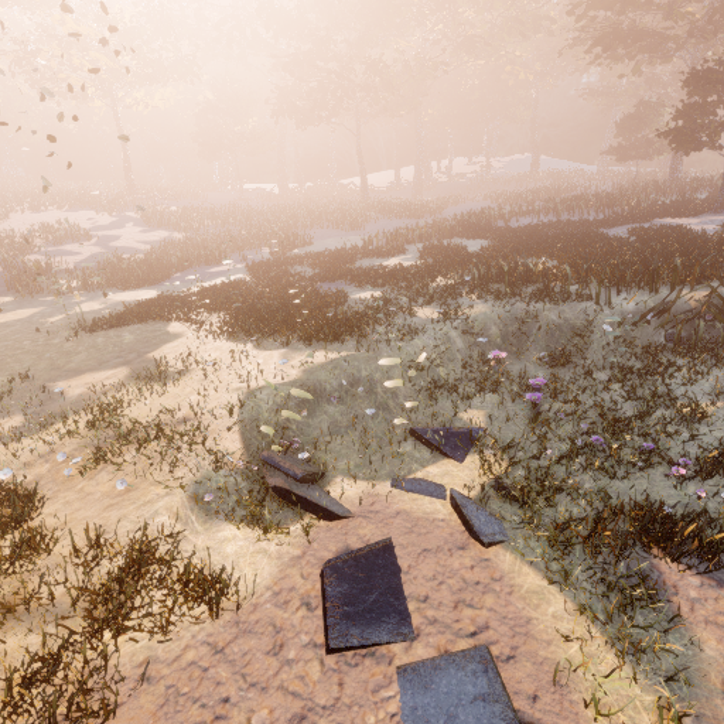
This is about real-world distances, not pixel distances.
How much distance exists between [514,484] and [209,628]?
5322mm

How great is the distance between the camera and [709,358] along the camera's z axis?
11.9m

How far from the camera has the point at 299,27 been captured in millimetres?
44190

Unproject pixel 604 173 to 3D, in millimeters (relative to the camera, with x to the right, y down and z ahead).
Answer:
(30884, -24152, 60232)

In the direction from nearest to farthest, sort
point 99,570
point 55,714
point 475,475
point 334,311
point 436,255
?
point 55,714
point 99,570
point 475,475
point 334,311
point 436,255

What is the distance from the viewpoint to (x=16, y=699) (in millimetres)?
4841

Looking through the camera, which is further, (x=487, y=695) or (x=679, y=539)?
(x=679, y=539)

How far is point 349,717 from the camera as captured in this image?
4.70m

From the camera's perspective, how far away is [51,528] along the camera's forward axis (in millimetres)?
7565

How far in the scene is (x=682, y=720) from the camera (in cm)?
451

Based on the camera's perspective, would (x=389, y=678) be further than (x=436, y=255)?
No

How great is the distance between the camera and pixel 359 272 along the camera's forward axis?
22.3m

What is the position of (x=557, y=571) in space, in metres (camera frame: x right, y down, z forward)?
(2.59, 2.79, 6.12)

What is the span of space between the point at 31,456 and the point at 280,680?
7.79m

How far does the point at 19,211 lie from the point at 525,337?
51753 mm

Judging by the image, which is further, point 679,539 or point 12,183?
point 12,183

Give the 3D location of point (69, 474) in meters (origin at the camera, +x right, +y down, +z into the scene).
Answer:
(-6.18, 2.37, 9.19)

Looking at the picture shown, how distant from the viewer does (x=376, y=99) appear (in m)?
46.0

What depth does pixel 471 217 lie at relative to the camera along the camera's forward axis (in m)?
33.6

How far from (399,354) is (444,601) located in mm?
6437

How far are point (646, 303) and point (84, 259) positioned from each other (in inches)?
1289

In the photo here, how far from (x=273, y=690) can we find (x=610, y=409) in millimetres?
8538

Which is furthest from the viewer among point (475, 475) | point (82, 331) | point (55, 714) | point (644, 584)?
point (82, 331)
